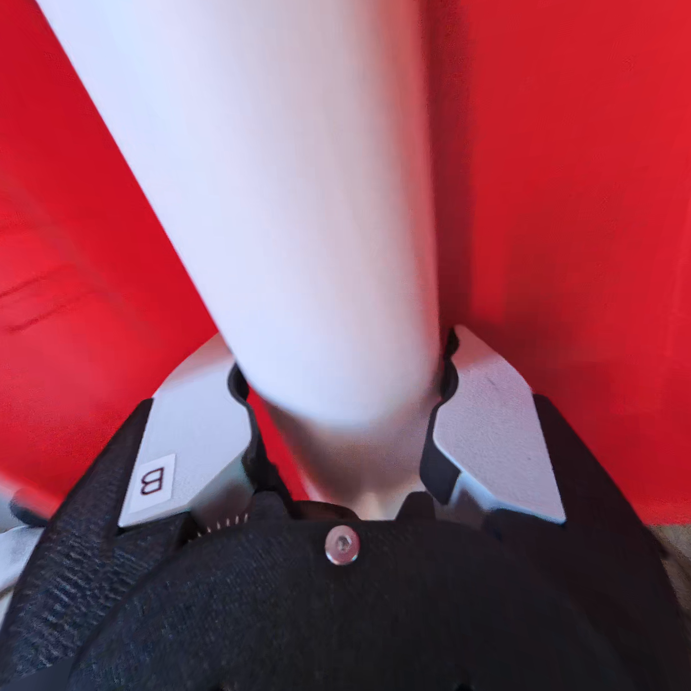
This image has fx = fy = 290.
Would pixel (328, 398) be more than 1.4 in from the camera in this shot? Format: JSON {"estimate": true}
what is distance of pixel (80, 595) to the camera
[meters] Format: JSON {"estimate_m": 0.047}
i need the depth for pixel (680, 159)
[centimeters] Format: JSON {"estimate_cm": 9.5}
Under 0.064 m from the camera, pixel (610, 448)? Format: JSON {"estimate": false}
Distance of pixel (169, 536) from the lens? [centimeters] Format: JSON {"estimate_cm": 5.4}
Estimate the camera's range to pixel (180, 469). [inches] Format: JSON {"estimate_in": 2.6}
